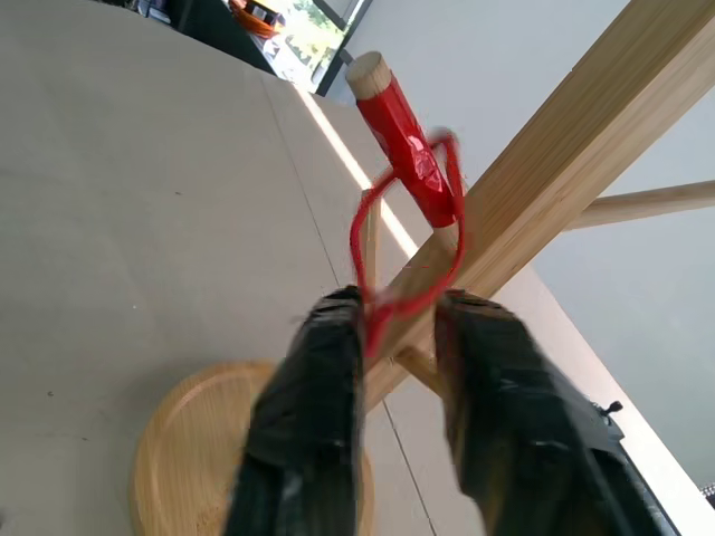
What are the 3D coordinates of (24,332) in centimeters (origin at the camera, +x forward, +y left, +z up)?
(21.3, 16.0, -3.2)

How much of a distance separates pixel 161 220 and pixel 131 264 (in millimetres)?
50

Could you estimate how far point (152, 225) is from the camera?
0.304 m

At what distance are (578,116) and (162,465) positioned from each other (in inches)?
8.16

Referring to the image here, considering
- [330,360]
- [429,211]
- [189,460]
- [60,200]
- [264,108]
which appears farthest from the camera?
[264,108]

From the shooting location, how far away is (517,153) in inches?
4.73

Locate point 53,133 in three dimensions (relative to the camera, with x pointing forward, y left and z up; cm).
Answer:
(30.7, 21.0, 9.5)

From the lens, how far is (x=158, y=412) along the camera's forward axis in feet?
0.689

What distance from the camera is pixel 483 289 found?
13.5 cm

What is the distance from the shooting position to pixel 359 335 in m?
0.078

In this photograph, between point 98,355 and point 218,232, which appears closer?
point 98,355

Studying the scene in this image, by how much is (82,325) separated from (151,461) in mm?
86

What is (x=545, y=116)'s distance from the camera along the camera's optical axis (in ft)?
0.380

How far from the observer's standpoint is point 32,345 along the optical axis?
21.0cm

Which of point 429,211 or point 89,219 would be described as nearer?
point 429,211

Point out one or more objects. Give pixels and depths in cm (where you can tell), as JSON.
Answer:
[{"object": "red-taped peg", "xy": [402, 141], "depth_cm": 9.0}, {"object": "red keychain", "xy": [407, 240]}]

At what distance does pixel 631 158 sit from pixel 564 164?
0.068ft

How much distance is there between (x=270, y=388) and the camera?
0.069 m
